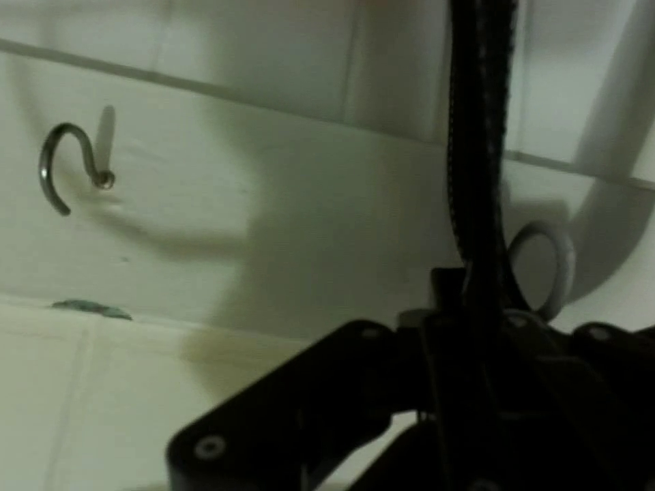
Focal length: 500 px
Prompt: Guess how far the point at (0,210) is from the lens. Report lengths in inches. Reply in plain English.
Response: Relative to the camera, the point at (0,210) sits at a depth of 7.2 inches.

Prompt: Tell me the distance from the viewpoint to the point at (273,284). Report lengths in inches. Reply in plain English.
Response: The distance from the camera to the point at (273,284) is 7.5 inches.

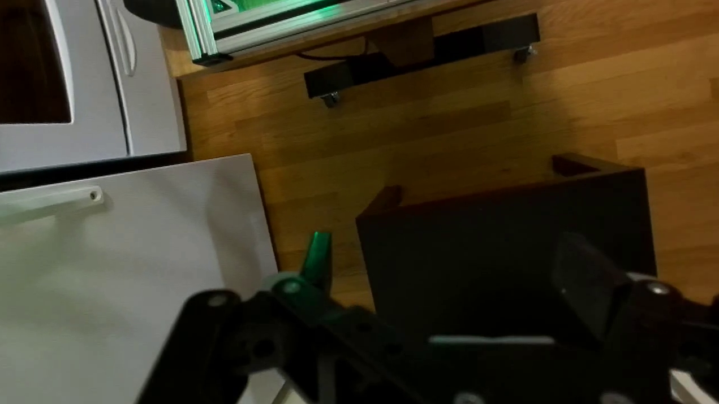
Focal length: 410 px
Prompt: Guess how far the table near (467,246) is from the lens. Report lengths in inches. Reply in plain English.
Response: Relative to the camera, the table near (467,246) sits at a depth of 32.2 inches.

Prompt: Tell me the distance from the viewpoint to the point at (155,238). Report lengths in inches. Reply in plain English.
Response: The distance from the camera to the point at (155,238) is 34.4 inches.

